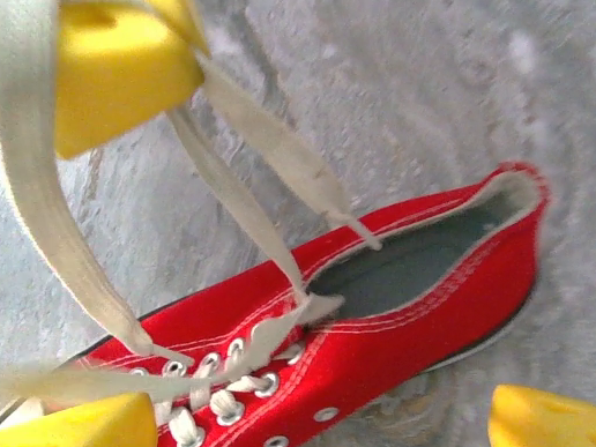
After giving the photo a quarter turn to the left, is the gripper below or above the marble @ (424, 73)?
below

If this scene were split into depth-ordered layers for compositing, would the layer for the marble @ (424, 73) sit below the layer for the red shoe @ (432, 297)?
yes

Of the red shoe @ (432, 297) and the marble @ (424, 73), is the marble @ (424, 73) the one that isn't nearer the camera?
yes

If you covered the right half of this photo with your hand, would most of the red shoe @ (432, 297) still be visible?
no

